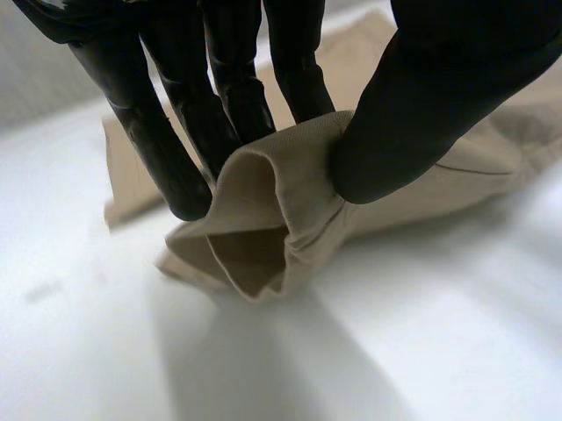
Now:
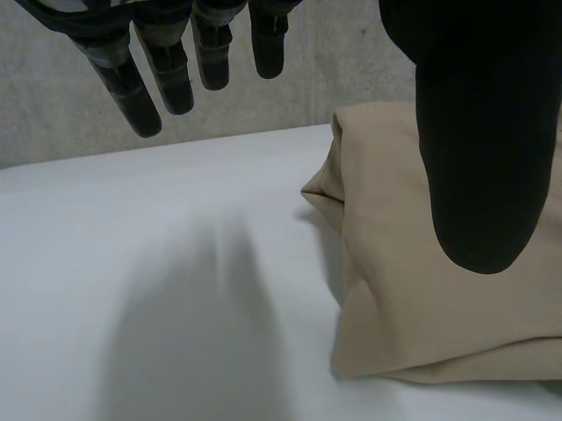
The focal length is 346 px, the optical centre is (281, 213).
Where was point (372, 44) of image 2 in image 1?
out of view
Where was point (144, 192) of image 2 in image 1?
[68, 152]
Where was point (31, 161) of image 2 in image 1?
out of view
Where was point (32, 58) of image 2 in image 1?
out of view
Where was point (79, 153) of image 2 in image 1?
out of view
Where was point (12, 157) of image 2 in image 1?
out of view
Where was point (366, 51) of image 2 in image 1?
out of view
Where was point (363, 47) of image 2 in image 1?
out of view
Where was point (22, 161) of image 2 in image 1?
out of view
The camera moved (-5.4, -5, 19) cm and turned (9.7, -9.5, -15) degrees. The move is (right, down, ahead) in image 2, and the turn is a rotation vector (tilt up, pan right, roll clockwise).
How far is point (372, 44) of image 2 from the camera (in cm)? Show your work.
In image 1: out of view, so can't triangulate
Depth: about 61.3 cm
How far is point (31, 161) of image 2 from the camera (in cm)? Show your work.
In image 1: out of view, so can't triangulate
Depth: about 57.2 cm
